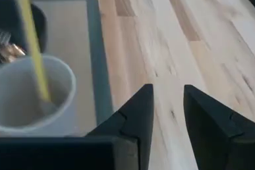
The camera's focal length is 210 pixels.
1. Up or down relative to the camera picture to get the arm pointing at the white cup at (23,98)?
down
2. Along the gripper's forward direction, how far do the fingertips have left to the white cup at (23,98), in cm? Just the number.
11.1
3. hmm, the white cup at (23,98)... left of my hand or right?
left
